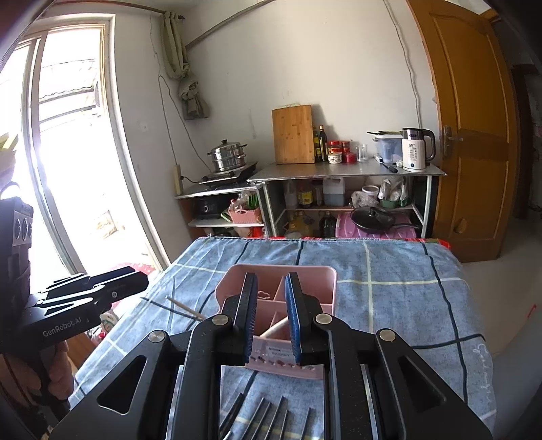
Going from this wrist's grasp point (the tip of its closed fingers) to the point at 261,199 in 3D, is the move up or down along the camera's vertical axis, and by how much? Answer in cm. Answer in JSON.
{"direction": "up", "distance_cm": 21.0}

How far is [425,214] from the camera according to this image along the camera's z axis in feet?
3.256

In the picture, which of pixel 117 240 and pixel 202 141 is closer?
pixel 202 141

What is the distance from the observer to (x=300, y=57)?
3.799ft

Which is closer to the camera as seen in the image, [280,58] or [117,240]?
[280,58]

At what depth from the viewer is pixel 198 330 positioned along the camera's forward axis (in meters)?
0.069

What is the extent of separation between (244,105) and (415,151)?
1.310m

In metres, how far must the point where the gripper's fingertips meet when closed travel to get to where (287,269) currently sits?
0.149

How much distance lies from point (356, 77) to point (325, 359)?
5.393ft

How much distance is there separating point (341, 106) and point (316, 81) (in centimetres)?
26.7

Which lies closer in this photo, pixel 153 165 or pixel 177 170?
pixel 153 165

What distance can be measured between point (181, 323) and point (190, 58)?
2071 millimetres

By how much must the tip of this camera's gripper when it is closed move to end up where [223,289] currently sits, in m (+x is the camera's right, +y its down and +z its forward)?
(-0.063, 0.047, 0.140)

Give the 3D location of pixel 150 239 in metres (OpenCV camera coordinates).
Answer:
(-0.913, 0.096, 1.414)

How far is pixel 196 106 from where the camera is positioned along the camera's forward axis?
1503mm

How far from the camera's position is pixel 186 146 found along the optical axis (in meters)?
1.553

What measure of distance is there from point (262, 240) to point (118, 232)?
3.917 meters

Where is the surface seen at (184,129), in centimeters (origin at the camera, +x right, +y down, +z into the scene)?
(-71.4, -81.8, 150.8)

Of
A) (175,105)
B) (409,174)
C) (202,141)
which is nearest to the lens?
(409,174)

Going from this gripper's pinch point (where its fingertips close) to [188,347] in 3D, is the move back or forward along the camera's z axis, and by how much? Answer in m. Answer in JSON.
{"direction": "back", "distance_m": 0.070}

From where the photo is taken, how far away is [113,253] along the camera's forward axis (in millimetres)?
2457

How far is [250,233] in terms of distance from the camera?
1.755m

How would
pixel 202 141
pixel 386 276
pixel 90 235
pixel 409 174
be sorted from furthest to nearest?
pixel 90 235, pixel 202 141, pixel 409 174, pixel 386 276

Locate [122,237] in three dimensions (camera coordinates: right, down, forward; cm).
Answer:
(-257.5, 17.0, 298.0)

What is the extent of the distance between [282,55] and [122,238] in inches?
135.98

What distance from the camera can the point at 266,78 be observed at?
4.341 feet

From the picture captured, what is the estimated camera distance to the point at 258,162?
168.2 centimetres
